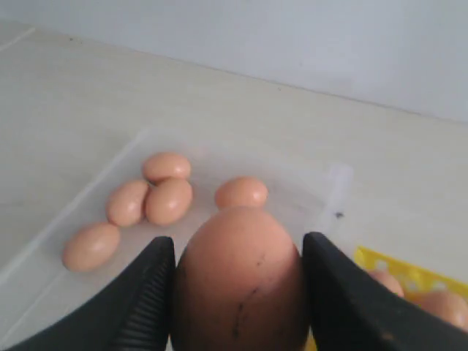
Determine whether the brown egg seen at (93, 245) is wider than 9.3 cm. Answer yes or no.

No.

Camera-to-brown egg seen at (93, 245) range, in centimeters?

34.6 cm.

